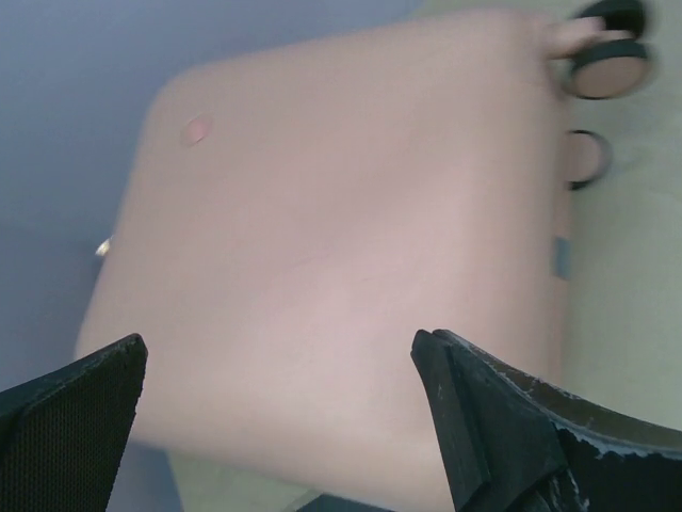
Need the farther of the spot at (132, 230) and the spot at (298, 234) from the camera. spot at (132, 230)
So how far away from us is the spot at (545, 83) in this picture (millimeters)? Just the number. 311
What's the z-distance of the spot at (195, 57) from the camera (millimeters)? Just the number. 545
How far away does the spot at (96, 420) sit from the point where this was shot (millimeters)? Just the number. 103
Checking: how far is the spot at (193, 267) from my camera right now (millimeters)? Just the number. 370
What's the distance between the spot at (545, 83) and the spot at (132, 230) (millimeters)? Just the number. 361
How far is the spot at (298, 234) to the spot at (195, 57) (millimeters)? Just the number. 338
